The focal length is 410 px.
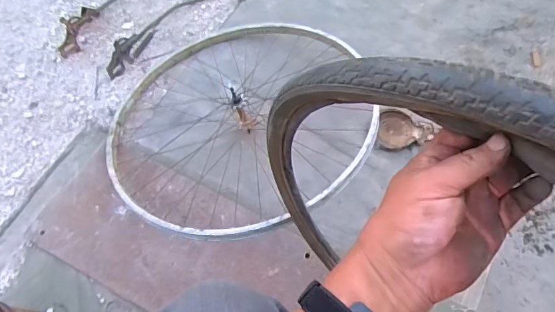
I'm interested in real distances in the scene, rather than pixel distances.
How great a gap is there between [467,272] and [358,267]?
0.07m

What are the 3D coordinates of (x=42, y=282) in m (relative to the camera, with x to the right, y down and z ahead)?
(-0.451, 0.246, 0.819)

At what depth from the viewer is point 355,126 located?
0.91m

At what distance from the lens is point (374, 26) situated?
1075 millimetres

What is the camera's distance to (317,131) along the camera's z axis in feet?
3.00

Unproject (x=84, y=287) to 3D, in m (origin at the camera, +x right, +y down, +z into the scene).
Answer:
(-0.366, 0.253, 0.803)

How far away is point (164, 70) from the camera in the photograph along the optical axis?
1017mm

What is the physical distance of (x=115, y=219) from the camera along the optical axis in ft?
2.77

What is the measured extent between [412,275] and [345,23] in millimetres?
933

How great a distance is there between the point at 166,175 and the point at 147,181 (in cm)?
4.2

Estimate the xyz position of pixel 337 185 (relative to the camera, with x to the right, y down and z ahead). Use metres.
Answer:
(0.110, 0.053, 0.728)

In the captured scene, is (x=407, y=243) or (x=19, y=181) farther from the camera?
(x=19, y=181)

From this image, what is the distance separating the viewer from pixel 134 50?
1014 millimetres

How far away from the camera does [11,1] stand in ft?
3.55

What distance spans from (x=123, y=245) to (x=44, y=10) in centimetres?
66.6

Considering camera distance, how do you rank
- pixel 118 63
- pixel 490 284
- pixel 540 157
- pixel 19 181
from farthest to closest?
pixel 118 63, pixel 19 181, pixel 490 284, pixel 540 157

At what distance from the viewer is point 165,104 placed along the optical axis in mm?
981

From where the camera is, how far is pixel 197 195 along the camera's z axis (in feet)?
2.82

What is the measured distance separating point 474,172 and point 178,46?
94.3cm

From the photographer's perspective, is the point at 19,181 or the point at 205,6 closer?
the point at 19,181

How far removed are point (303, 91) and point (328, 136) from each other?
0.54 metres

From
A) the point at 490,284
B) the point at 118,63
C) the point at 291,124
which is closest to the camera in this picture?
the point at 291,124

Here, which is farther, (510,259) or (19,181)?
(19,181)
